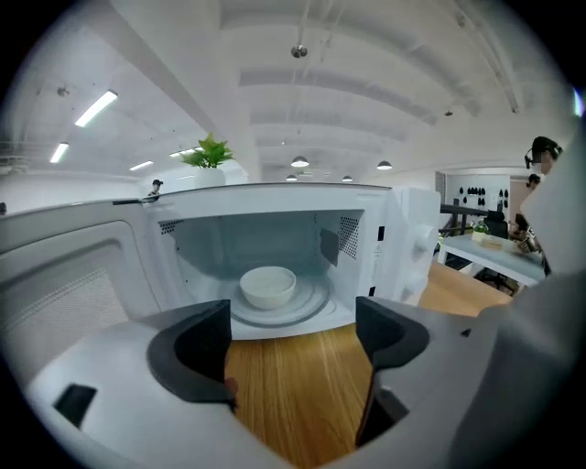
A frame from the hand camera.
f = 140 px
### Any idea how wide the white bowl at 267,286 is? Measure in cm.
10 centimeters

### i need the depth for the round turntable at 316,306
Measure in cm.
23 centimeters

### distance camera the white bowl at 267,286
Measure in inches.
9 inches

